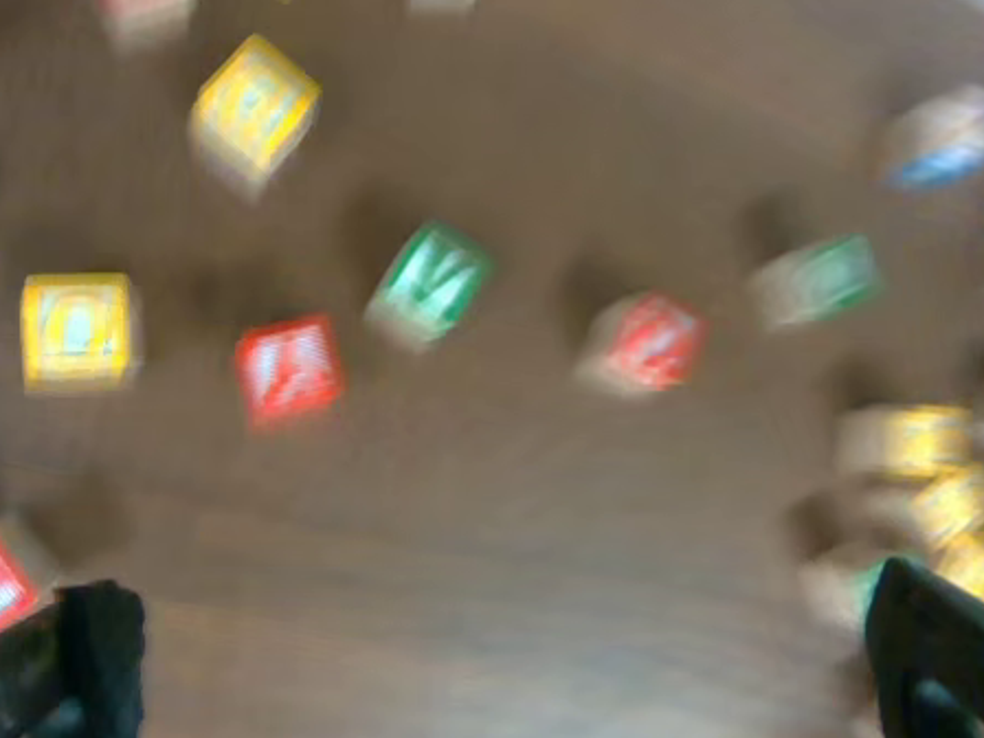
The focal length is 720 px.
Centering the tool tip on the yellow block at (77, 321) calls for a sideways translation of 13.2 centimetres to the left.
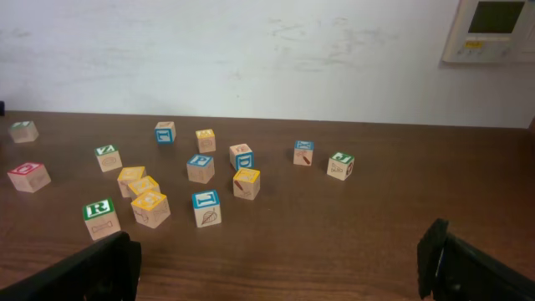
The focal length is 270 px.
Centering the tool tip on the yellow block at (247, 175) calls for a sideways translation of 2.6 centimetres to the left.
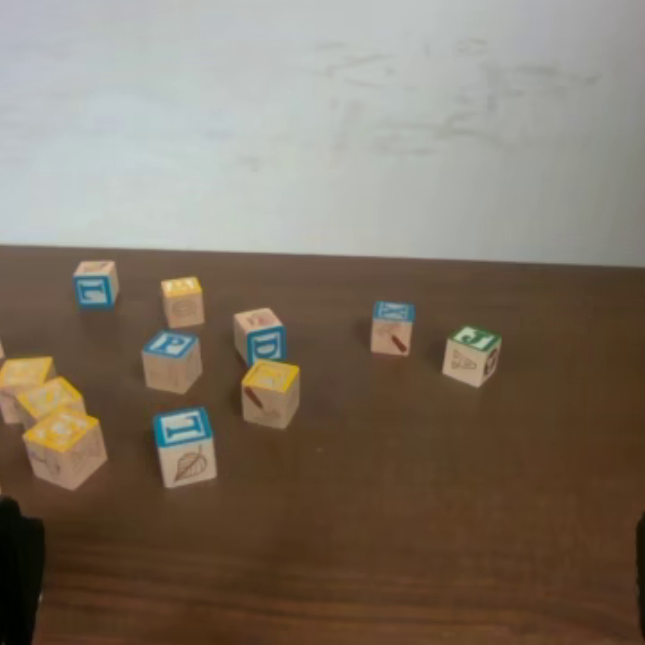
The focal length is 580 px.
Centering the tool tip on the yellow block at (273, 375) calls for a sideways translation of 2.6 centimetres to the left.
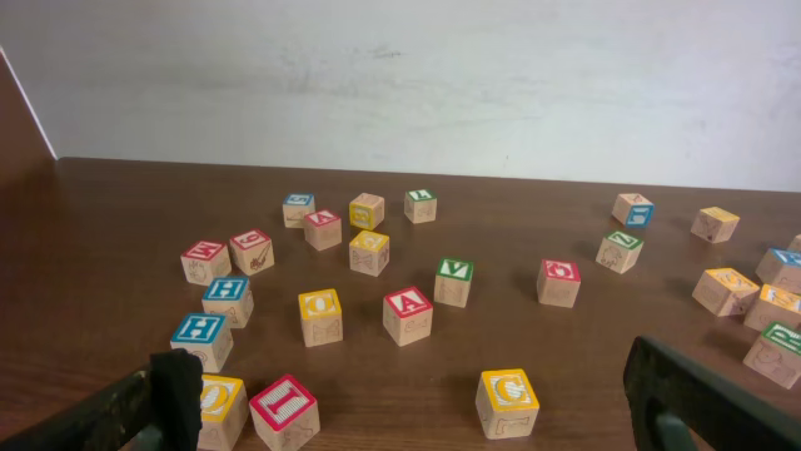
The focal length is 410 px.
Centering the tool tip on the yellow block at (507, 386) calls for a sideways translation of 7.0 centimetres to the right.
